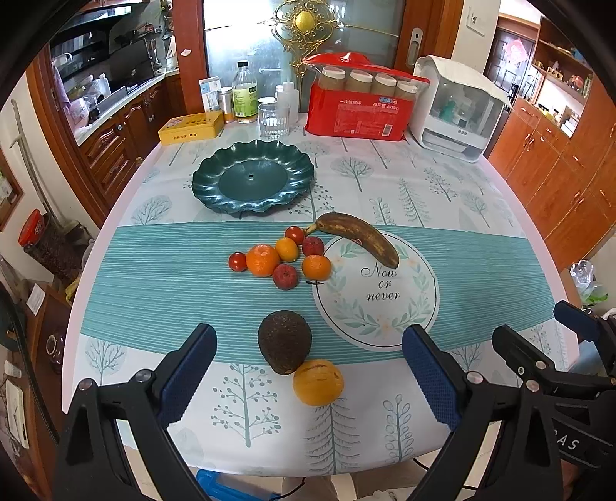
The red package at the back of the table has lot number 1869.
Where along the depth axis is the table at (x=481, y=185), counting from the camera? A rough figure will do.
It's roughly 53 centimeters from the lens.
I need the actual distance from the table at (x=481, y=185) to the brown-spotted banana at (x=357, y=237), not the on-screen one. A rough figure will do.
Estimated: 50 centimeters.
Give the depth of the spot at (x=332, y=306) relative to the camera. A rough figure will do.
32 centimeters, roughly.
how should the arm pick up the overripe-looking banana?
Gently, low grip force around the middle
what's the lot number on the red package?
The red package's lot number is 1869.
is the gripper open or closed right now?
Open, nothing held
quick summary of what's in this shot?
Two black grippers reach over a table with a patterned cloth, where assorted fruit lies in front of a scalloped plate, with a red package and other household items at the back.
